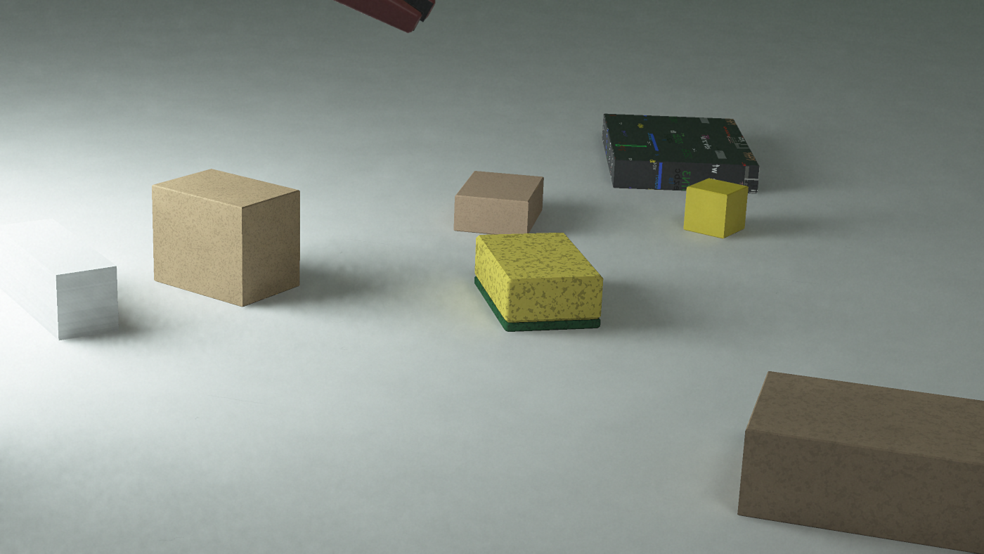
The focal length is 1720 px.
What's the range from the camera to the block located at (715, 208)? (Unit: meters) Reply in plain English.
The camera sees the block located at (715, 208) at a depth of 1.31 m.
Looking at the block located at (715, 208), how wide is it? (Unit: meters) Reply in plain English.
The real width of the block located at (715, 208) is roughly 0.05 m.
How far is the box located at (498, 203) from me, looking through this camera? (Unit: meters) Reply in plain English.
Along the camera's viewing axis, the box located at (498, 203) is 1.29 m out.
